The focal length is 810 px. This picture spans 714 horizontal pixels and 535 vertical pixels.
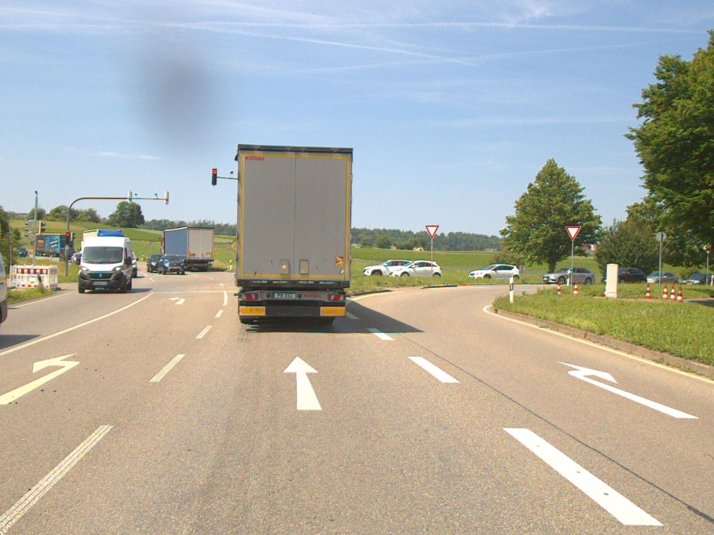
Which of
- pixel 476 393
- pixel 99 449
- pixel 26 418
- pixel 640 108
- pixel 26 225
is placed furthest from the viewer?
pixel 26 225

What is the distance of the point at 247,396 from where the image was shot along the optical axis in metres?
9.46

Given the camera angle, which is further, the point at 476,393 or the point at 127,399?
the point at 476,393

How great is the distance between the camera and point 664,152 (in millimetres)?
32451

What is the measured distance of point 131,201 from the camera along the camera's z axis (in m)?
59.3

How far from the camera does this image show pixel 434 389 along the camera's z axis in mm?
10242

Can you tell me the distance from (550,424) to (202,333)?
10448 mm

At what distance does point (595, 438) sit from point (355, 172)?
1099 cm

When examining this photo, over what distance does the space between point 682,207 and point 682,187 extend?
90cm

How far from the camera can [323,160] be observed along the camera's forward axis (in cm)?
1765

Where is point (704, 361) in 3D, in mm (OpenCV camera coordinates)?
(5328, 1380, 12713)

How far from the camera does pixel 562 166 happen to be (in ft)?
252

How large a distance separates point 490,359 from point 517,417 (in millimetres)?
5204

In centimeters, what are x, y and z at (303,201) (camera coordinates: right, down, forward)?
(-117, -136, 1761)

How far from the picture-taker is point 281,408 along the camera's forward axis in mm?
8638

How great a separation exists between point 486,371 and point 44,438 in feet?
23.0

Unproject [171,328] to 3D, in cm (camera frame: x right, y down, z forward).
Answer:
(-425, 133, 1853)

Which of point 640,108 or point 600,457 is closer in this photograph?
point 600,457

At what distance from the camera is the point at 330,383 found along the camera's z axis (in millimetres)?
10584

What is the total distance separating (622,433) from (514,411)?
133 centimetres

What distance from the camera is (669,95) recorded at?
3437 centimetres

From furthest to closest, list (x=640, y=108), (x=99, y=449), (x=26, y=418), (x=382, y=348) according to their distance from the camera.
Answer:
(x=640, y=108)
(x=382, y=348)
(x=26, y=418)
(x=99, y=449)
